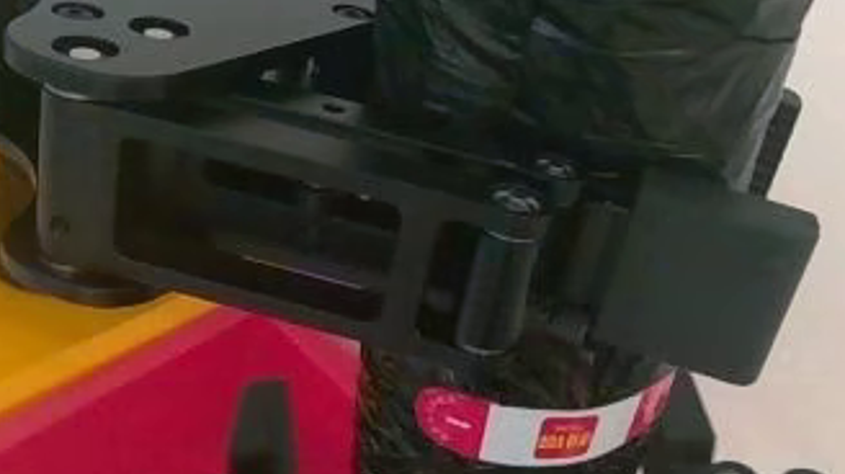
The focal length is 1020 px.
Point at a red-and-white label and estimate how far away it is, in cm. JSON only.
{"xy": [483, 428], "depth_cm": 12.3}
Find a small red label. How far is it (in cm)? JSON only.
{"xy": [568, 434], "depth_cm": 12.3}
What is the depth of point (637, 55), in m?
0.09
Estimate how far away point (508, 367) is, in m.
0.12
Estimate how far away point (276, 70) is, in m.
0.10
